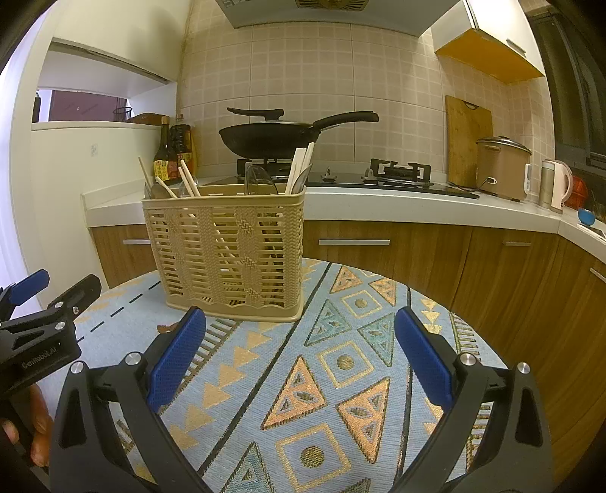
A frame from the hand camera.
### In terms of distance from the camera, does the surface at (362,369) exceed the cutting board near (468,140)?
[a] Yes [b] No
b

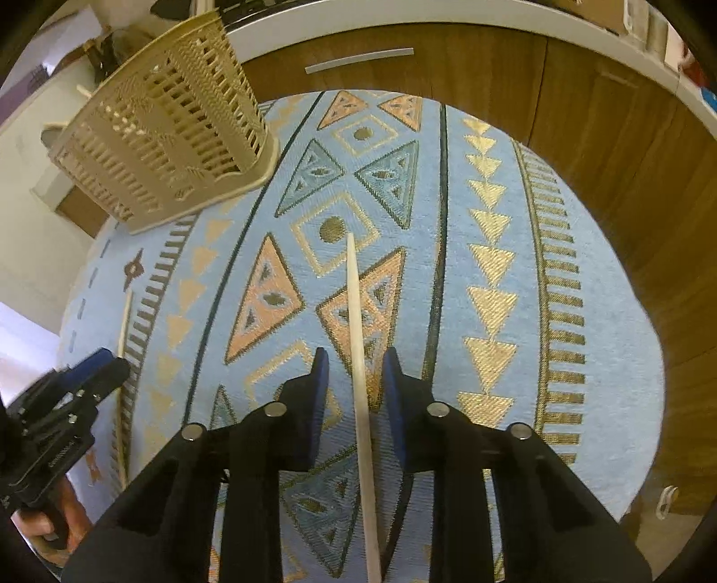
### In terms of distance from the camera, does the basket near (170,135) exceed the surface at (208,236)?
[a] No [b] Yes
a

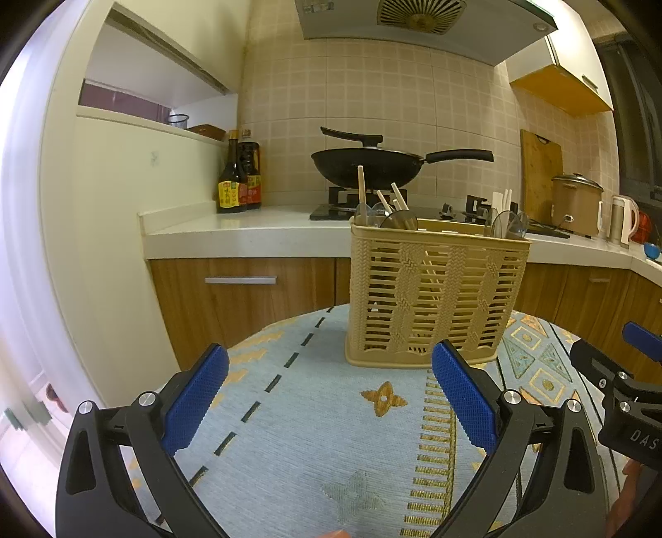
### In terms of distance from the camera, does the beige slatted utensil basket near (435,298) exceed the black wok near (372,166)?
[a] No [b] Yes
a

